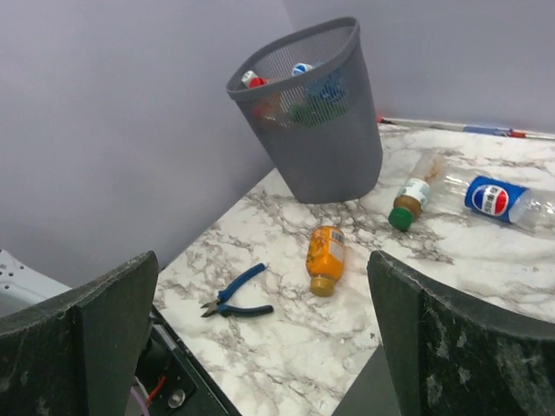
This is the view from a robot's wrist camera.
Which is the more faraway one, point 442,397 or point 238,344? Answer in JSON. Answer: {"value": "point 238,344"}
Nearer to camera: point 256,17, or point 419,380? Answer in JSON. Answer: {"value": "point 419,380"}
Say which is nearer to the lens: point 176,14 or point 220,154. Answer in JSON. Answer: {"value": "point 176,14"}
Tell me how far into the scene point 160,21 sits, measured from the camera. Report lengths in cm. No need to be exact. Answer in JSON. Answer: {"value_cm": 76}
